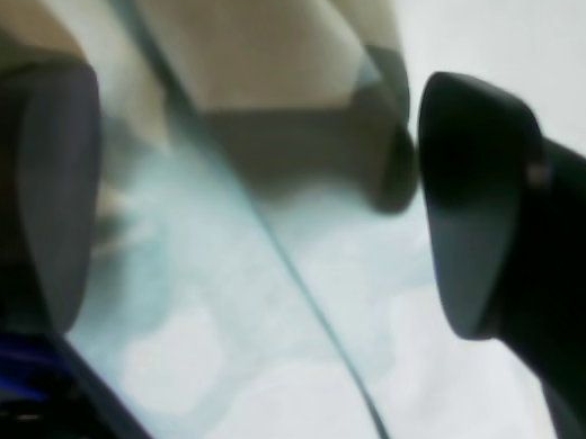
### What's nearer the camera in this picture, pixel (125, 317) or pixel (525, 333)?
Between pixel (125, 317) and pixel (525, 333), the lens is nearest to pixel (525, 333).

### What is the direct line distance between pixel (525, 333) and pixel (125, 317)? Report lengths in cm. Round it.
distance from pixel (525, 333) to pixel (125, 317) is roughly 8 cm

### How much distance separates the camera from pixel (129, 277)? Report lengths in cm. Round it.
Measured from the camera, pixel (129, 277) is 12 cm away.

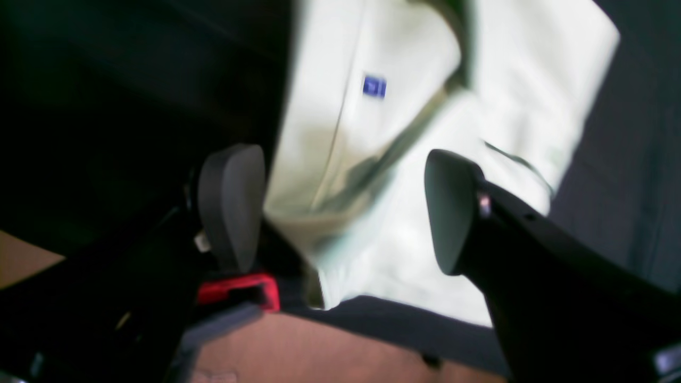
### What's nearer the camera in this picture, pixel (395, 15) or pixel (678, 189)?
Between pixel (395, 15) and pixel (678, 189), the lens is nearest to pixel (395, 15).

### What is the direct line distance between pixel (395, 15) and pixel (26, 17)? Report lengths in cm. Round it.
distance from pixel (395, 15) to pixel (26, 17) is roughly 20 cm

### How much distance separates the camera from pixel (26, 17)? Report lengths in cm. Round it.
Measured from the camera, pixel (26, 17) is 14 cm away.

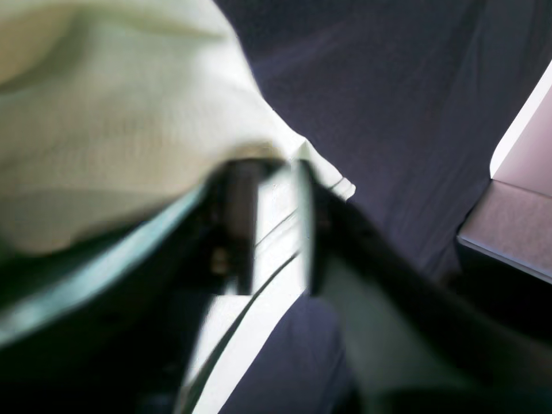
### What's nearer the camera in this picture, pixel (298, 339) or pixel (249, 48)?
Between pixel (298, 339) and pixel (249, 48), the lens is nearest to pixel (249, 48).

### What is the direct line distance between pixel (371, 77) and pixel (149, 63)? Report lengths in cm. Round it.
distance from pixel (371, 77) to pixel (149, 63) is roughly 15 cm

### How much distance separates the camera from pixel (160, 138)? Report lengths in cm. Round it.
Measured from the camera, pixel (160, 138) is 12 cm away.

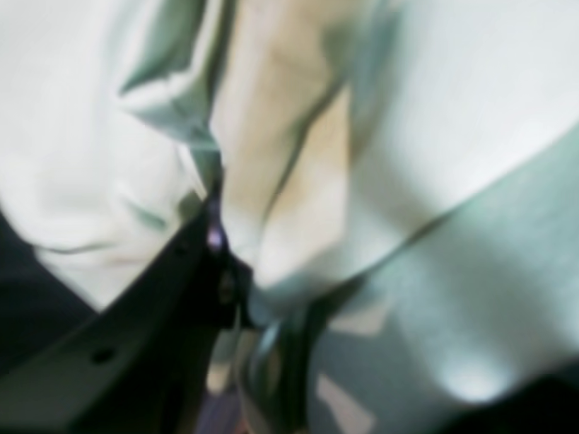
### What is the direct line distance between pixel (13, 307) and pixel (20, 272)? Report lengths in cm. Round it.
distance from pixel (13, 307) to pixel (20, 272) is roughly 5 cm

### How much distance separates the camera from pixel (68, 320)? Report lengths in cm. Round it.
Measured from the camera, pixel (68, 320) is 29 cm away.

